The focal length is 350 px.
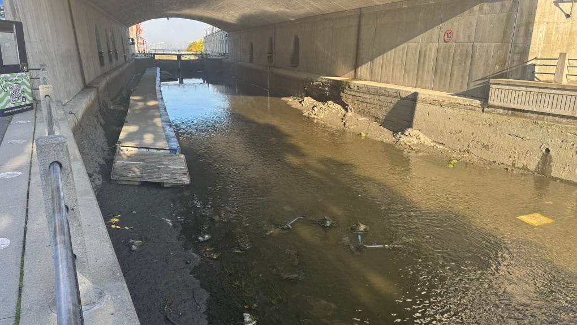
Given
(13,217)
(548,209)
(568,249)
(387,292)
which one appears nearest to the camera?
(13,217)

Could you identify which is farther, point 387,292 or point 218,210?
point 218,210

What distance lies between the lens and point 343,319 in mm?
4430

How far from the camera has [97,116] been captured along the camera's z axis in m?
12.8

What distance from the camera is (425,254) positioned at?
579cm

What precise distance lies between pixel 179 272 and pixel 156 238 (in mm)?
1145

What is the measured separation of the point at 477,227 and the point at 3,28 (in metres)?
10.7

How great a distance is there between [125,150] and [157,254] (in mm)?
4634

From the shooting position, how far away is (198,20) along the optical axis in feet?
125

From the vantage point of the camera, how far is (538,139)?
356 inches

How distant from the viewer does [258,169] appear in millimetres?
9547

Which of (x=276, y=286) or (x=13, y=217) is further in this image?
(x=276, y=286)

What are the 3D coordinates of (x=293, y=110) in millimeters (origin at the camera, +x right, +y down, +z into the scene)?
(286, -2782, 18641)

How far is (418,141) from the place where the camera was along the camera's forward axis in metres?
11.9

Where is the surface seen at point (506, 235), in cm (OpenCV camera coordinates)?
(396, 133, 639)

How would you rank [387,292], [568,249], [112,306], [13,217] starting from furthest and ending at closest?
1. [568,249]
2. [387,292]
3. [13,217]
4. [112,306]

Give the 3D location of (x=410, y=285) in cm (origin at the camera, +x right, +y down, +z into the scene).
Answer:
(177, 178, 506)

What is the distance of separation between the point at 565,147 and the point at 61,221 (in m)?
10.5

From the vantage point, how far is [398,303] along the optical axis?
186 inches

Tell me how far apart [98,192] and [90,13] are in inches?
590

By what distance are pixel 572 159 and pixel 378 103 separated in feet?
22.8

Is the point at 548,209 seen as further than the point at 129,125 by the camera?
No

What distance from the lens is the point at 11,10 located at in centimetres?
788
